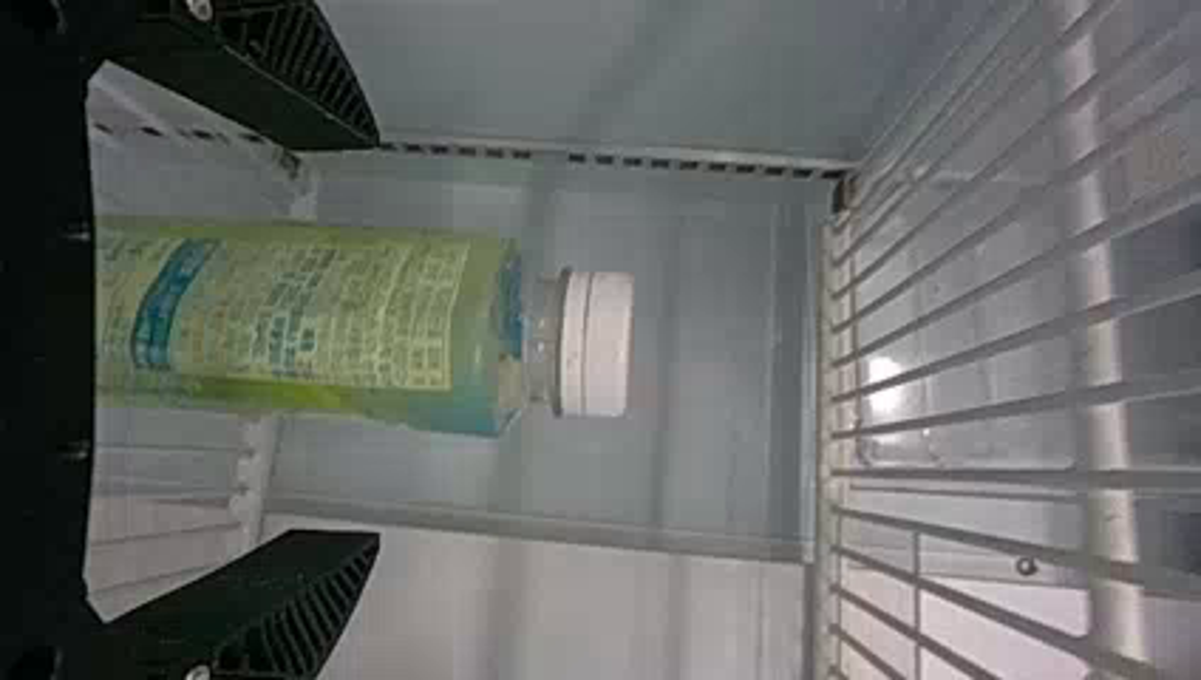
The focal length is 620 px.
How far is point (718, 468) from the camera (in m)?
0.31
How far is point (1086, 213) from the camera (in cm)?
13.6
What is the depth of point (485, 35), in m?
0.23
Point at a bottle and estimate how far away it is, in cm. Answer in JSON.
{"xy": [386, 324], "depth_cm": 14.7}
